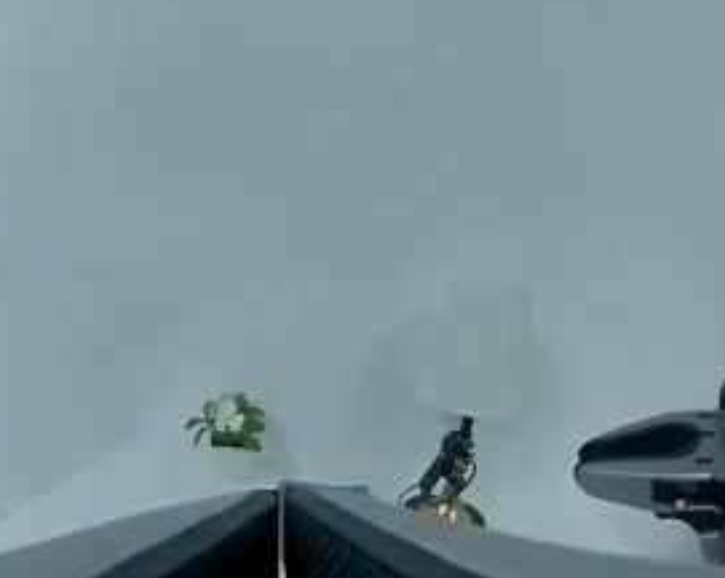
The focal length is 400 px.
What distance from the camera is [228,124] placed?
708mm

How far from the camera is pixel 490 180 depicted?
696mm

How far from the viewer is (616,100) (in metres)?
0.68

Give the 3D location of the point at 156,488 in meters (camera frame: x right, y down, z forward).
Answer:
(-0.318, 0.324, 0.552)

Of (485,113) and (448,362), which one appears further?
(485,113)

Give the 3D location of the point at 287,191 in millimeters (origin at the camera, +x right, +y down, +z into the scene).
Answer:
(-132, -178, 708)

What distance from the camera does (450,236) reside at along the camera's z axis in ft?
2.30

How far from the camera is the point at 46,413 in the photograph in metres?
0.74

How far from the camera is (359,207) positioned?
27.77 inches

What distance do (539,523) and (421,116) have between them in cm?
78.4

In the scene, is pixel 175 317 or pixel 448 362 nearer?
pixel 448 362

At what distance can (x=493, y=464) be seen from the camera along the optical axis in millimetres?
715

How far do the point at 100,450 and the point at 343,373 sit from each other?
577mm

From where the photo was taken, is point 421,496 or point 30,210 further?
point 30,210

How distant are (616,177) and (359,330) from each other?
1.785 feet

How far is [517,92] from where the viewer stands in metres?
0.69

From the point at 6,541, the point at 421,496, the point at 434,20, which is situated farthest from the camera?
the point at 434,20

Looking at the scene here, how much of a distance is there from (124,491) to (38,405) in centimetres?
45.2

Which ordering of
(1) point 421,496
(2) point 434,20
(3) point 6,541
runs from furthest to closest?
(2) point 434,20 → (1) point 421,496 → (3) point 6,541

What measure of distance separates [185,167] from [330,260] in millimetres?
340

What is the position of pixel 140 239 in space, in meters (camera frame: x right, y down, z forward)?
(-0.439, -0.100, 0.722)

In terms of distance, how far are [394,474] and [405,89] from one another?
27.56 inches

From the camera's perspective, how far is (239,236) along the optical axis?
0.71 metres
